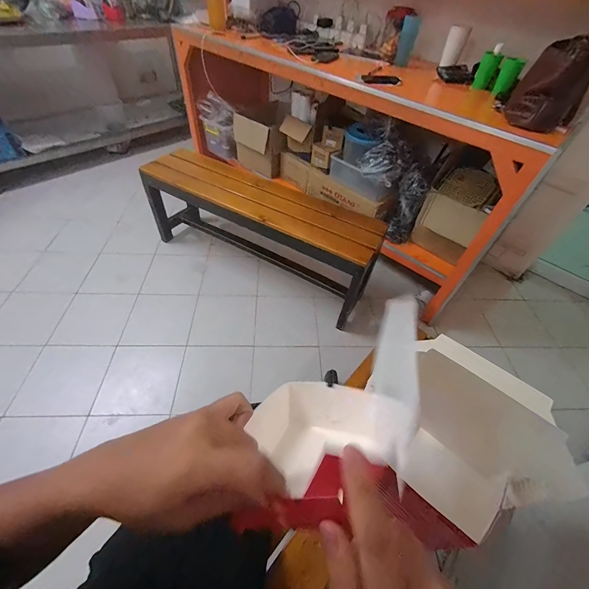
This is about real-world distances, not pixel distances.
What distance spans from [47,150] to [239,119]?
1.446m

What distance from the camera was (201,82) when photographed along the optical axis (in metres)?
1.732

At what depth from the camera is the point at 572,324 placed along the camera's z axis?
1.561 m

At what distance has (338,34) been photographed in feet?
5.100

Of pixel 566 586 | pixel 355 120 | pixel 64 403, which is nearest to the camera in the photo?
pixel 566 586

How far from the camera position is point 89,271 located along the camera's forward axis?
1.568 metres

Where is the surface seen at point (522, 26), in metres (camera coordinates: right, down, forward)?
(0.884, -1.039, 1.118)

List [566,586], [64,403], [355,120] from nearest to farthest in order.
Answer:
[566,586]
[64,403]
[355,120]

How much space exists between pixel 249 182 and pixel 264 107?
97.4cm

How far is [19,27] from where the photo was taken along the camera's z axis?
1764 millimetres

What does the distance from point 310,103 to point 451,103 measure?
705mm

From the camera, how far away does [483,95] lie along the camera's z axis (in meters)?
1.152

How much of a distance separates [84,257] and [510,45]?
2.284 meters

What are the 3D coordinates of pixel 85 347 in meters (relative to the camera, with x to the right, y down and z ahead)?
(-0.910, 0.232, 1.259)

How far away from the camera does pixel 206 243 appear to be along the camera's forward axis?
1708mm

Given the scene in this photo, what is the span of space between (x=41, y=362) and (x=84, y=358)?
16.7 cm

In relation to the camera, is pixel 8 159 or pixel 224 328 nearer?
pixel 224 328

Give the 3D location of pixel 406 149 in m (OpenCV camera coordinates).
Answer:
(0.568, -0.735, 1.461)

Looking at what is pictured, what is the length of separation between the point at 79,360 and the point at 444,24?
83.90 inches

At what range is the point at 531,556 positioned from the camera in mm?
604

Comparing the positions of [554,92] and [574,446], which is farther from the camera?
[574,446]

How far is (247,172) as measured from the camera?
1506 mm
